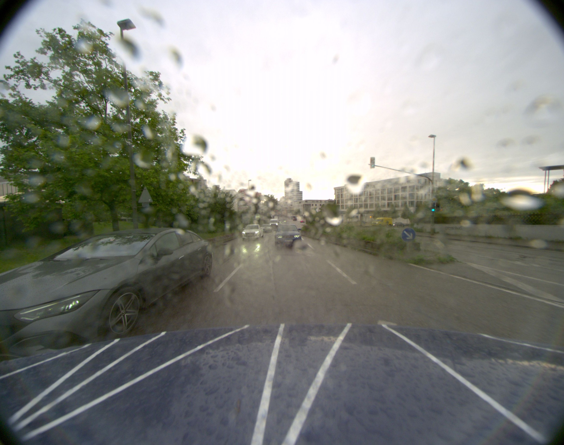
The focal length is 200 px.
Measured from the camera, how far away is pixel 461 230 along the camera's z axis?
17.4m

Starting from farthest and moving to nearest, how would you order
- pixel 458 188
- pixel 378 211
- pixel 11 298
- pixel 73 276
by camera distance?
pixel 378 211 → pixel 458 188 → pixel 73 276 → pixel 11 298

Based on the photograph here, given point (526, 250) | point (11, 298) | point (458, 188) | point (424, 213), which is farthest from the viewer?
point (458, 188)

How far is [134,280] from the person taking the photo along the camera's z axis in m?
3.07

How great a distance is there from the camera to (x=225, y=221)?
25825 mm

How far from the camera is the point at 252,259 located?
29.7 ft

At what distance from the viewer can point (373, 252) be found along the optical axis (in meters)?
9.21

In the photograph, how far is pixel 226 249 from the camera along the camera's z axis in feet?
41.3

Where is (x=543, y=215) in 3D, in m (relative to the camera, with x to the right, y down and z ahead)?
(15.31, -0.52, 11.63)

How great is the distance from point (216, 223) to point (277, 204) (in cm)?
3974

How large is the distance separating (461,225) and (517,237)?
4497 millimetres

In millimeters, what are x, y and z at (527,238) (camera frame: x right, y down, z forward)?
(15341, 845, 12446)

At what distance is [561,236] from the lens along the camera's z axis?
10.9 m

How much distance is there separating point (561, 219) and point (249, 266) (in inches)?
668

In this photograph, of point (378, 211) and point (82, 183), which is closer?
point (82, 183)

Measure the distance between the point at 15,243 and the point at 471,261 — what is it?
3131cm

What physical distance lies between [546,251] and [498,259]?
14.4ft

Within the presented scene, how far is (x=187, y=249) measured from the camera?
4.92 m

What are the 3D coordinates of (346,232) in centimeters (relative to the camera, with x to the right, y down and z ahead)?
(429, 56, 1348)

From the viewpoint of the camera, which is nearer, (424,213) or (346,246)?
(346,246)

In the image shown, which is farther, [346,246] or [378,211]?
[378,211]

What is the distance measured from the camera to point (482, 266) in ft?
21.9

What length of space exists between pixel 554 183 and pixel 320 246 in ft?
174
